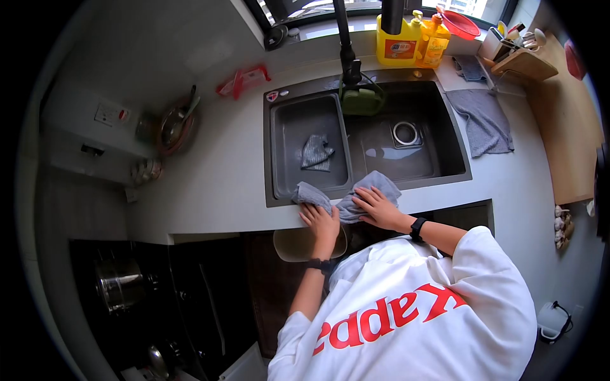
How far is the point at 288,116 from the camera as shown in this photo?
0.72m

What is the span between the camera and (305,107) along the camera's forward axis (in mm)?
710

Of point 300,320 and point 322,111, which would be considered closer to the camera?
point 300,320

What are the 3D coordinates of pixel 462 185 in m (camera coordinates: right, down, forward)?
(0.460, -0.022, 0.469)

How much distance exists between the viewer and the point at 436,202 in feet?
1.60

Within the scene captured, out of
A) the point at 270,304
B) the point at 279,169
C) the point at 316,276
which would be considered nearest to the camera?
the point at 316,276

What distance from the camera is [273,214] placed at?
59.2 cm

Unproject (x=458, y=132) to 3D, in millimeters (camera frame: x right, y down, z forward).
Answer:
(478, -197, 483)

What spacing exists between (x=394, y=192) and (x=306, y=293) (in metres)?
0.35

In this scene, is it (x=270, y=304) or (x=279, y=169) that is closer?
(x=279, y=169)

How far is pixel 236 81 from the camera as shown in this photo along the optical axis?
629 millimetres

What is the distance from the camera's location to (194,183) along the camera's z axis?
0.71 meters

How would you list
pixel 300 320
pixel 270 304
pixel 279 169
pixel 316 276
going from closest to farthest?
pixel 300 320, pixel 316 276, pixel 279 169, pixel 270 304

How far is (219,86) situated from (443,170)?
0.92 m

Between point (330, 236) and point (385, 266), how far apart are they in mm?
195

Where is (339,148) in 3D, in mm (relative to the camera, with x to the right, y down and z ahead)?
(95, -149, 646)

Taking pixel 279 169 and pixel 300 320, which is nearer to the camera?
pixel 300 320

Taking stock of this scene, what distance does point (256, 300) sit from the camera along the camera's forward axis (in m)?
1.32

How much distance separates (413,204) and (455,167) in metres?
0.22

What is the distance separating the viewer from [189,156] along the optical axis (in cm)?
72.3

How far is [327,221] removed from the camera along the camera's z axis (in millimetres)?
507

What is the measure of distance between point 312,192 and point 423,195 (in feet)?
1.06

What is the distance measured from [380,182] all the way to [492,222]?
42.3 cm
